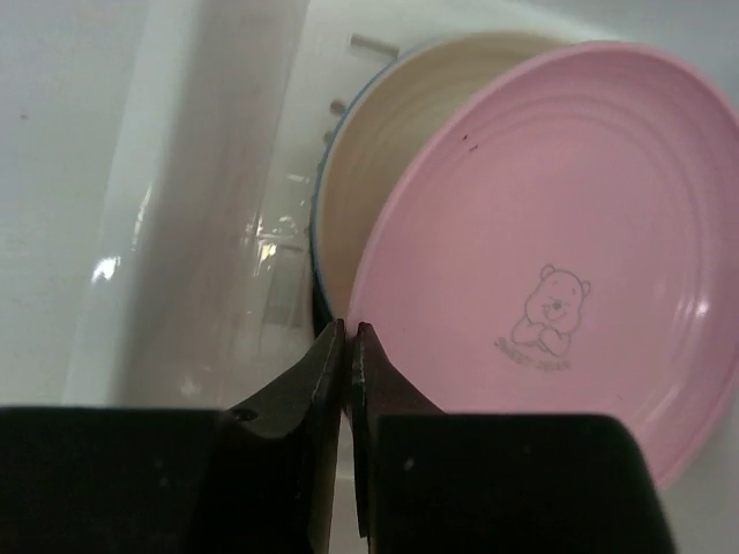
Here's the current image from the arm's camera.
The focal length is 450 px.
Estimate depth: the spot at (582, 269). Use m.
Its depth is about 0.19 meters.

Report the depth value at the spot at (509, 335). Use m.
Approximately 0.18 meters.

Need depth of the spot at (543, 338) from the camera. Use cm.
Estimated at 19 centimeters.

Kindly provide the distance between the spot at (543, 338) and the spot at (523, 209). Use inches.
Best guess: 2 inches.

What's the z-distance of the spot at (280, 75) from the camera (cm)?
27 centimeters.

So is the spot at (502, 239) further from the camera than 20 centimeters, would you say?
no

